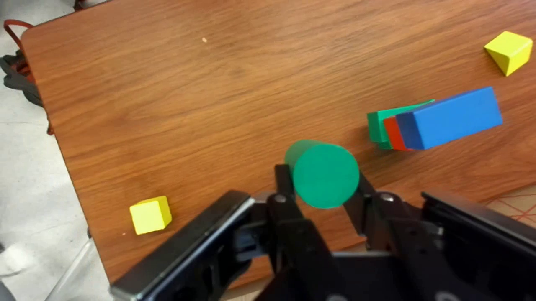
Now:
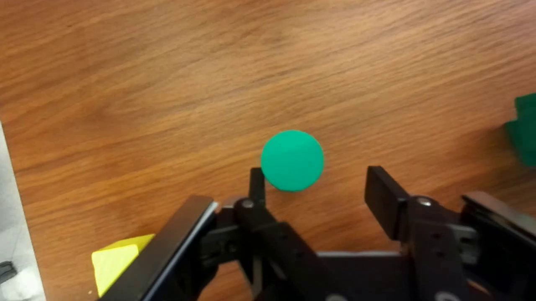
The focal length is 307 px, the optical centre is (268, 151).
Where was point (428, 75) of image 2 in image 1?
[328, 96]
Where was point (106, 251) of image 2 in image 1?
[138, 205]
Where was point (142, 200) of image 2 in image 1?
[154, 175]
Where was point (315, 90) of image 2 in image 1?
[261, 104]
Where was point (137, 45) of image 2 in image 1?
[145, 73]
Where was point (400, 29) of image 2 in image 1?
[312, 67]
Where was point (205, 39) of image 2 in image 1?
[191, 70]
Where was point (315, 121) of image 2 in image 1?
[262, 124]
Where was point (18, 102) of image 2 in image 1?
[63, 112]
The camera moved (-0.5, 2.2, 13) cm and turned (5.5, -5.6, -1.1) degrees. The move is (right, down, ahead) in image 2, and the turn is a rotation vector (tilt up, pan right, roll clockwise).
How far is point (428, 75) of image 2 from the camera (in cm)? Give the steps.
Same point in image 1: (328, 96)
Lens distortion: small
Corrected for the turn = (328, 96) rotated by (-5.5, 5.6, 1.1) degrees = (360, 127)
Parallax in x = 360 − 428 = -68 px
Pixels from centre = 360 − 268 = 92 px
Depth = (focal length × move right − pixels from centre × move ahead) / parallax = (307 × (-0.5) − 92 × 13) / (-68) = (-153.5 − 1196) / (-68) = -1349.5 / (-68) = 19.8 cm
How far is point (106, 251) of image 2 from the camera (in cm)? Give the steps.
Same point in image 1: (138, 205)
Lens distortion: small
Corrected for the turn = (138, 205) rotated by (-5.5, 5.6, 1.1) degrees = (169, 231)
Parallax in x = 169 − 106 = 63 px
Pixels from centre = 169 − 268 = -99 px
Depth = (focal length × move right − pixels from centre × move ahead) / parallax = (307 × (-0.5) − (-99) × 13) / 63 = (-153.5 − (-1287)) / 63 = 1133.5 / 63 = 18.0 cm
